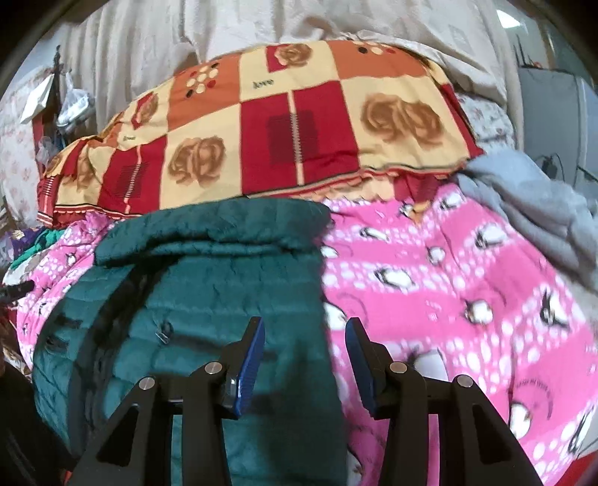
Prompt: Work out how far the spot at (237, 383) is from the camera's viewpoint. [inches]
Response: 2.7

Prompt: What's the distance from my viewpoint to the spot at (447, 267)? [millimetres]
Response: 287

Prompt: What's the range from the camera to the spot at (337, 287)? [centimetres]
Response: 26.8

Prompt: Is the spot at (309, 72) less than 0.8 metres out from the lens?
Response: yes

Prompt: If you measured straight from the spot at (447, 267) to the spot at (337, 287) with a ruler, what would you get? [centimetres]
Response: 17.2

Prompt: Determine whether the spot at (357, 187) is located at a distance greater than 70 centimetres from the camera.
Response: no

